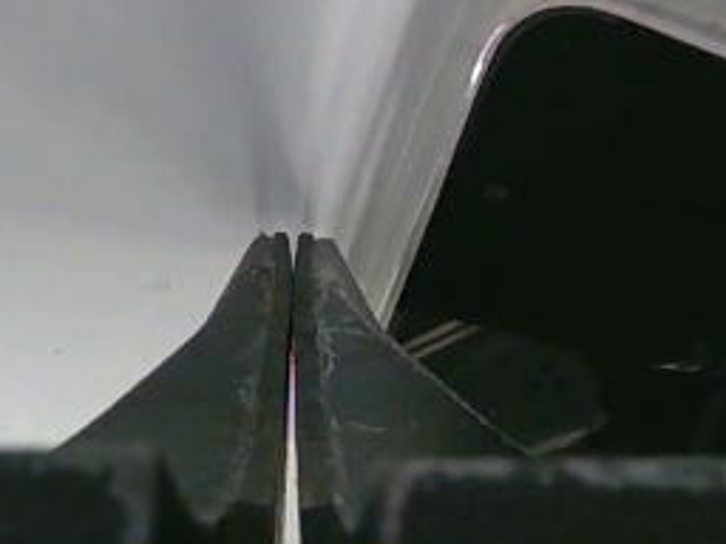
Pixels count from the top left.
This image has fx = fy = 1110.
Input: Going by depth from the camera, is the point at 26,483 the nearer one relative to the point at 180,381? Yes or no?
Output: Yes
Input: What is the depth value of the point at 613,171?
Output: 14.6 cm
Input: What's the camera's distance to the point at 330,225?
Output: 15.3 cm
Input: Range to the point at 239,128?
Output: 14.5 cm
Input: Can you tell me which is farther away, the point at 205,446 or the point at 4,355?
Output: The point at 4,355
